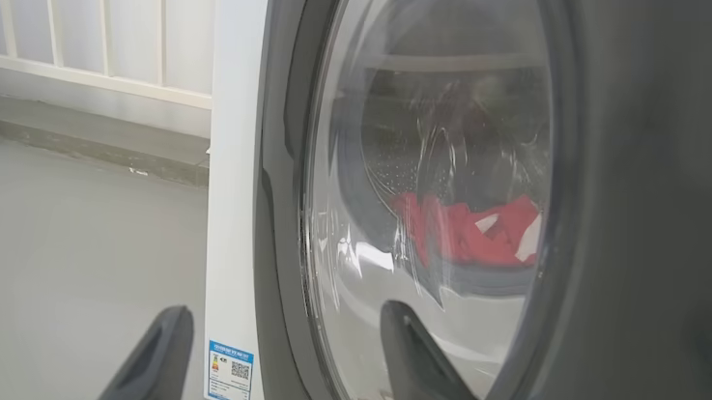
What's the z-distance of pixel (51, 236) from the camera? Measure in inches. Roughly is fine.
37 in
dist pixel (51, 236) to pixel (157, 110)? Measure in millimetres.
465 mm
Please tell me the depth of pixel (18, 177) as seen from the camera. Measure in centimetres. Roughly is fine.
112 cm
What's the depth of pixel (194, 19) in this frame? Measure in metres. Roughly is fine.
1.10 m
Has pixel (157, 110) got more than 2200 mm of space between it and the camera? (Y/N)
N
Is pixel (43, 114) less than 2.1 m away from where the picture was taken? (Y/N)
Y
